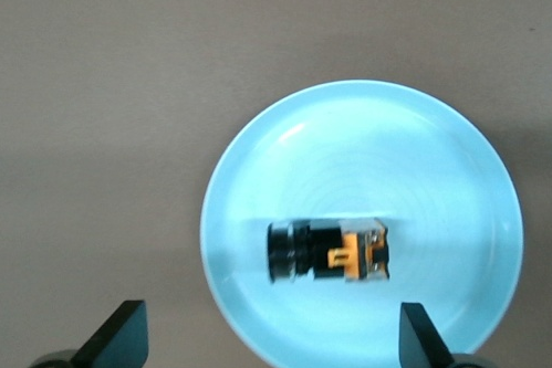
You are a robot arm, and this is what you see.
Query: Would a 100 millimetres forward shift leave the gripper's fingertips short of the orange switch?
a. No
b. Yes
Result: a.
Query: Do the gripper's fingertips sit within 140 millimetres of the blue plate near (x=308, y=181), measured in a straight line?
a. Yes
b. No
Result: a.
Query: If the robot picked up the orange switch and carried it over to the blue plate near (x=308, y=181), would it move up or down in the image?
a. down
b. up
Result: b.
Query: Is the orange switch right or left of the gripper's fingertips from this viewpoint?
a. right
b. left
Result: a.
